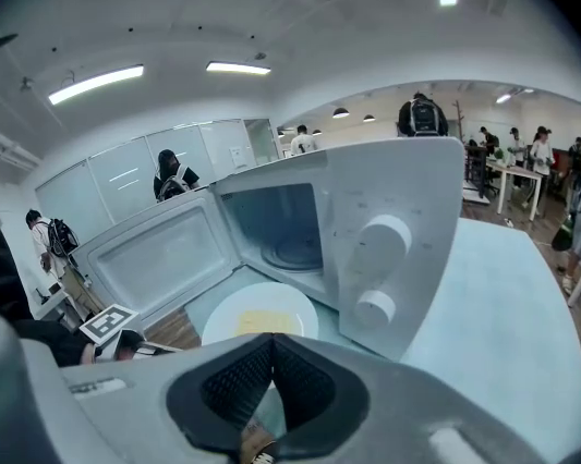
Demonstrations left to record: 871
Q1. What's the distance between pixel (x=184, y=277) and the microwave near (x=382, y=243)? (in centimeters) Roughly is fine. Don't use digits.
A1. Forty-two centimetres.

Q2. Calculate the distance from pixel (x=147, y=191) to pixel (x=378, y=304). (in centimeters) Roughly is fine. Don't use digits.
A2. Three hundred forty-eight centimetres.

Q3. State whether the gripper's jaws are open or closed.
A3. closed at the tips

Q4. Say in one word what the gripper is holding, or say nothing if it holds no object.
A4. nothing

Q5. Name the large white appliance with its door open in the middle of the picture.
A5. a microwave

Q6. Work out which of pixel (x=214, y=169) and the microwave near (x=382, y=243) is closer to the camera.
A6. The microwave near (x=382, y=243).

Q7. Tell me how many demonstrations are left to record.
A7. There are 871 demonstrations left to record.

